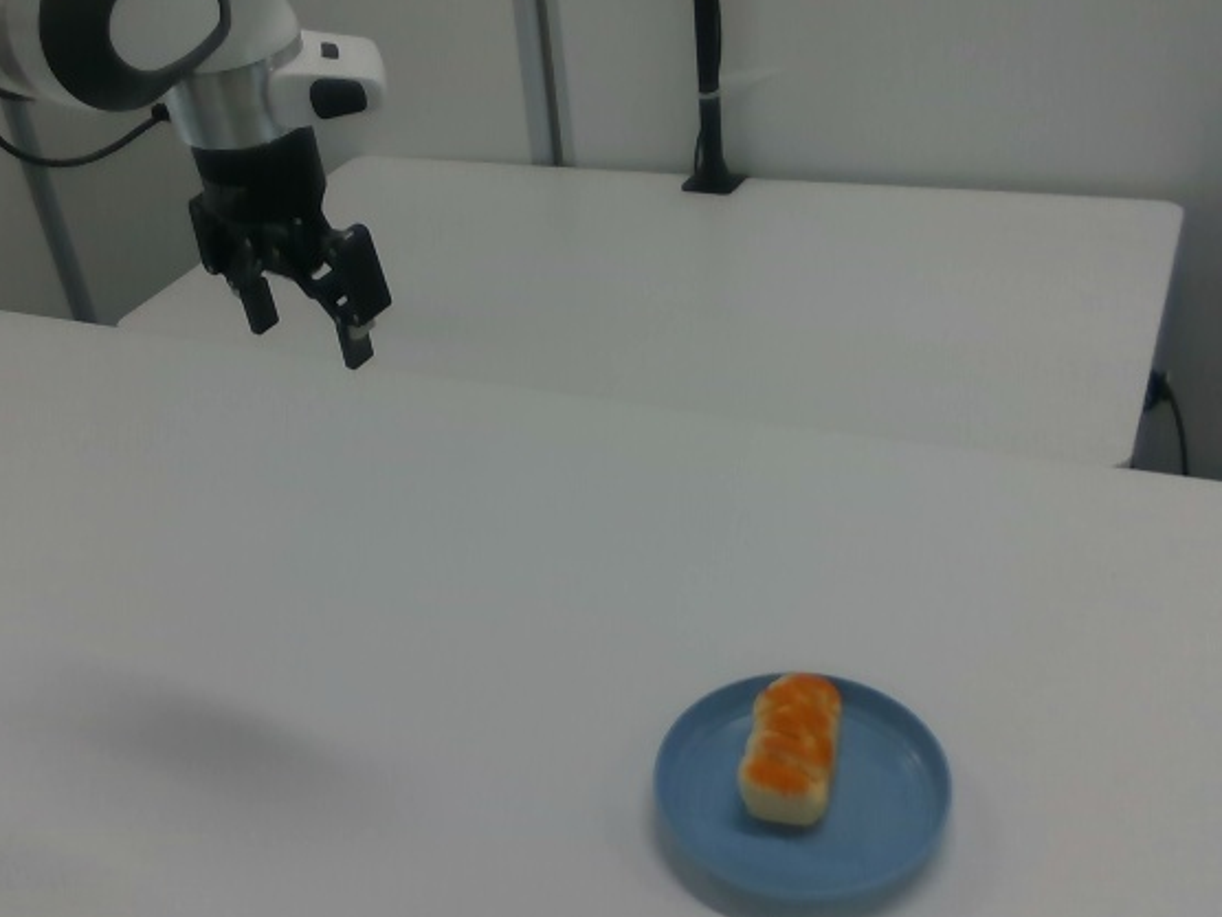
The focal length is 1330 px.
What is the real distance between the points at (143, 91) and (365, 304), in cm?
20.7
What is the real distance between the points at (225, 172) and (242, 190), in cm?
1.4
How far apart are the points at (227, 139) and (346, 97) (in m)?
0.07
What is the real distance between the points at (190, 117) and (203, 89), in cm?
2.4
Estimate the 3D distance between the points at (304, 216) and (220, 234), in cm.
10.3
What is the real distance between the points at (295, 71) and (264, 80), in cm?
1.8
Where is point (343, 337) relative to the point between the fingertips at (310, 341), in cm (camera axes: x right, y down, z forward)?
2.9, 0.1, -4.9
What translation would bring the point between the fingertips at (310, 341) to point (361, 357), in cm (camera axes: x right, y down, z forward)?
4.0, 1.4, -4.0
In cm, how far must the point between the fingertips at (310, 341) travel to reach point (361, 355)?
5.8
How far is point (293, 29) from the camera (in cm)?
78.4
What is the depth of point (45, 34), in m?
0.66
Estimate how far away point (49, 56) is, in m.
0.66
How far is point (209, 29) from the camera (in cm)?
70.7
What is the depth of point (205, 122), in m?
0.78
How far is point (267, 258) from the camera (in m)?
0.88
